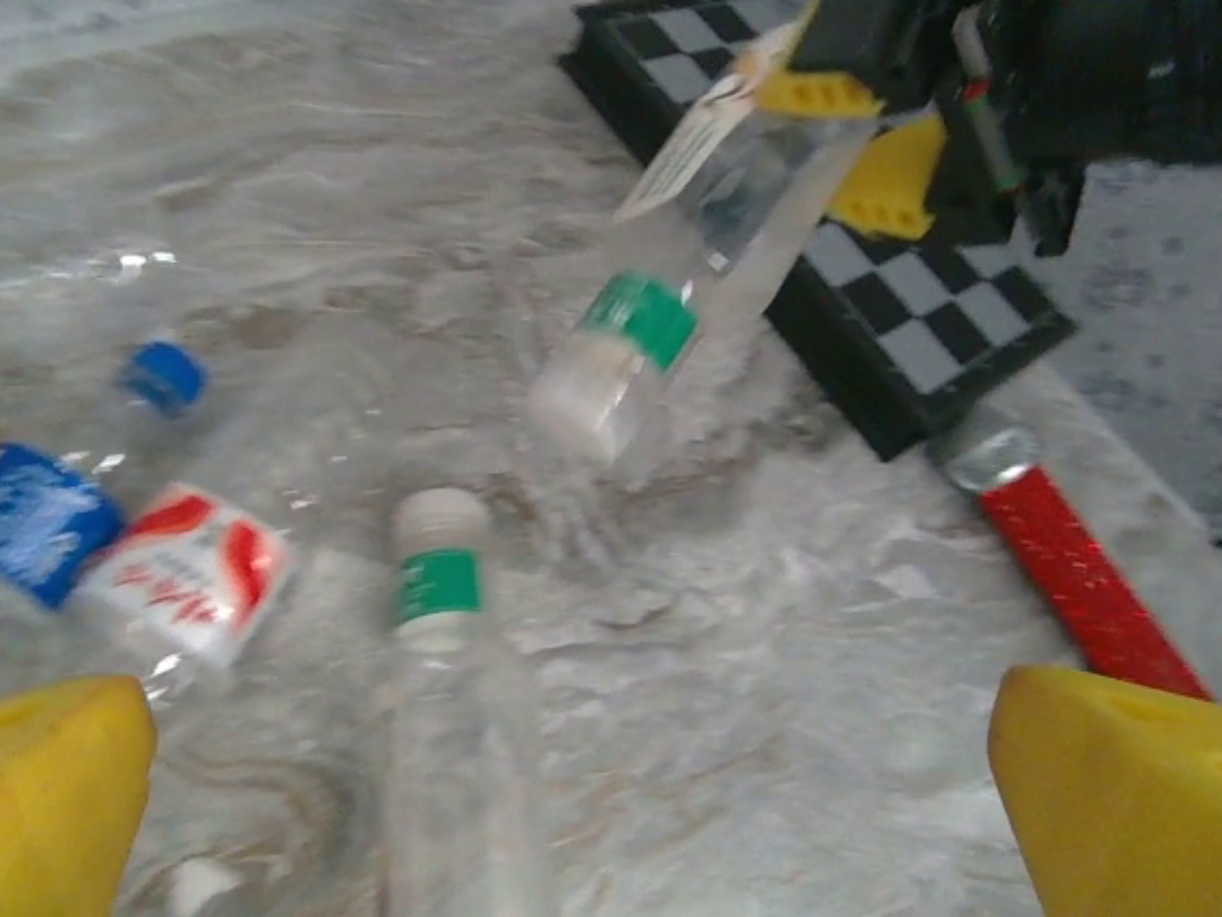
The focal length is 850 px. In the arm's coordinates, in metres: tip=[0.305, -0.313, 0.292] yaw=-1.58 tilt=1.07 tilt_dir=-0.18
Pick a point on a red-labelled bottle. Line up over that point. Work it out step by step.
Red-labelled bottle: at (190, 573)
Where the gripper would land: (342, 894)
Error right in the image ≈ -0.070 m
Error up in the image ≈ 0.088 m
Image right, in the arm's axes = (cos(yaw), sin(yaw)) = (cos(-1.58), sin(-1.58)) = (-0.009, -1.000)
Image up, in the arm's axes = (-sin(yaw), cos(yaw)) = (1.000, -0.009)
Move = error right * image right + error up * image up = -0.070 * (-0.009, -1.000) + 0.088 * (1.000, -0.009) = (0.089, 0.069) m
Target = tip + move = (0.305, -0.313) + (0.089, 0.069) = (0.394, -0.244) m
Length of the move = sqrt(0.089^2 + 0.069^2) = 0.113 m
Lined up before moving (within 0.02 m)? 0.113 >= 0.02, so no
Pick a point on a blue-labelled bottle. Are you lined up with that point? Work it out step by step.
Blue-labelled bottle: at (18, 517)
Where the gripper would land: (342, 894)
Error right in the image ≈ -0.130 m
Error up in the image ≈ 0.103 m
Image right, in the arm's axes = (cos(yaw), sin(yaw)) = (cos(-1.58), sin(-1.58)) = (-0.009, -1.000)
Image up, in the arm's axes = (-sin(yaw), cos(yaw)) = (1.000, -0.009)
Move = error right * image right + error up * image up = -0.130 * (-0.009, -1.000) + 0.103 * (1.000, -0.009) = (0.104, 0.129) m
Target = tip + move = (0.305, -0.313) + (0.104, 0.129) = (0.409, -0.184) m
Length of the move = sqrt(0.104^2 + 0.129^2) = 0.166 m
Lined up (within 0.02 m)? 0.166 >= 0.02, so no
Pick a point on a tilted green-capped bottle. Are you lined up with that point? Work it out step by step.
Tilted green-capped bottle: at (685, 295)
Where the gripper would land: (342, 894)
Error right in the image ≈ 0.080 m
Error up in the image ≈ 0.178 m
Image right, in the arm's axes = (cos(yaw), sin(yaw)) = (cos(-1.58), sin(-1.58)) = (-0.009, -1.000)
Image up, in the arm's axes = (-sin(yaw), cos(yaw)) = (1.000, -0.009)
Move = error right * image right + error up * image up = 0.080 * (-0.009, -1.000) + 0.178 * (1.000, -0.009) = (0.177, -0.082) m
Target = tip + move = (0.305, -0.313) + (0.177, -0.082) = (0.482, -0.395) m
Length of the move = sqrt(0.177^2 + (-0.082)^2) = 0.195 m
Lined up (within 0.02 m)? 0.195 >= 0.02, so no
